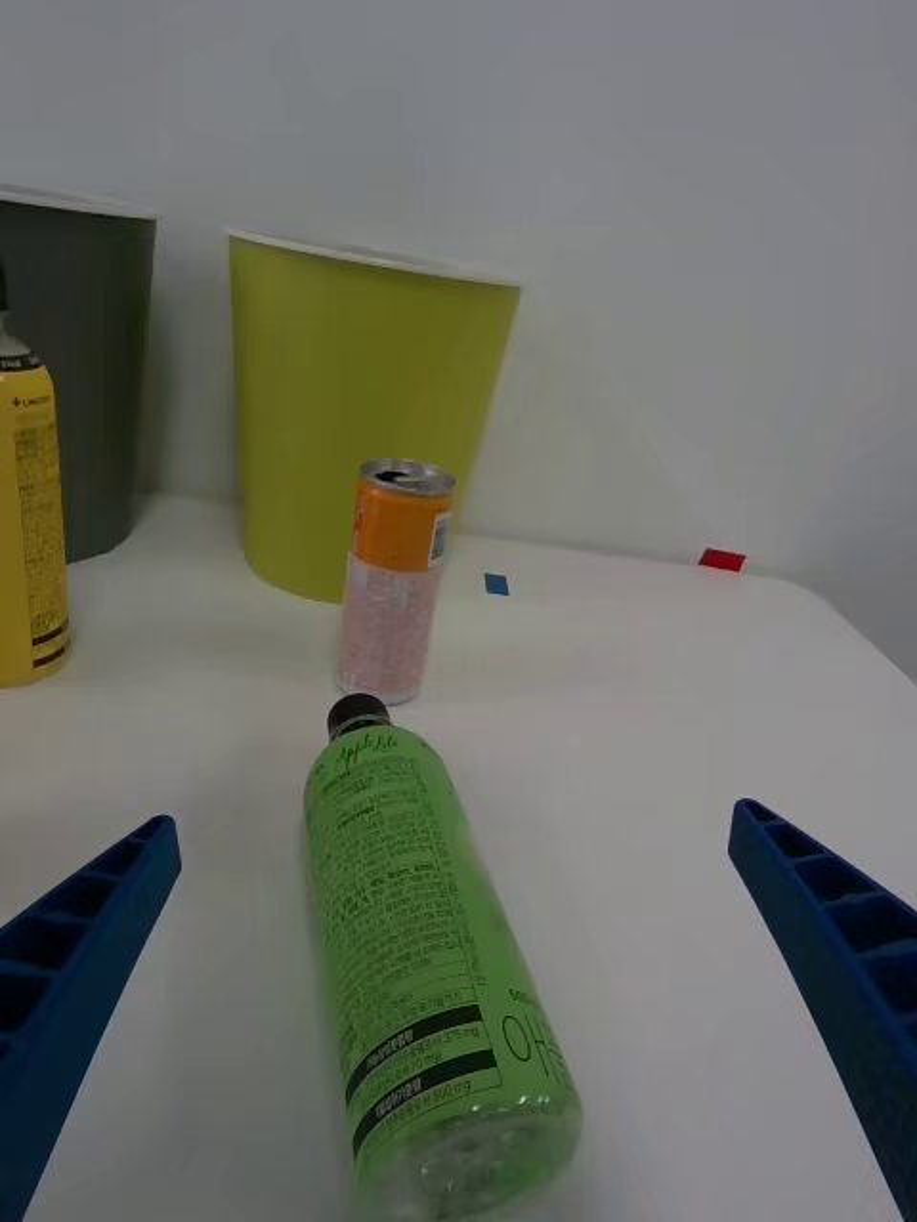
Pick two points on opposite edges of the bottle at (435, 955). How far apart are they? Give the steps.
Real size ~ 6.5 cm
Endpoints: (321, 973), (516, 943)
Apparent size = sqrt((516 - 321)**2 + (973 - 943)**2) = 197 px
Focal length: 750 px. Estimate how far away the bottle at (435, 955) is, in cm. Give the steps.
Distance = focal length * real size / apparent size = 750 * 6.5 / 197 = 24.7 cm
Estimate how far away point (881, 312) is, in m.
0.63
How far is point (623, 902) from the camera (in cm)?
33.8
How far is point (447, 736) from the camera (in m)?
0.43
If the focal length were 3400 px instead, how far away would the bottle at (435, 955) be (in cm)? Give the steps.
Distance = focal length * real size / apparent size = 3400 * 6.5 / 197 = 112.2 cm
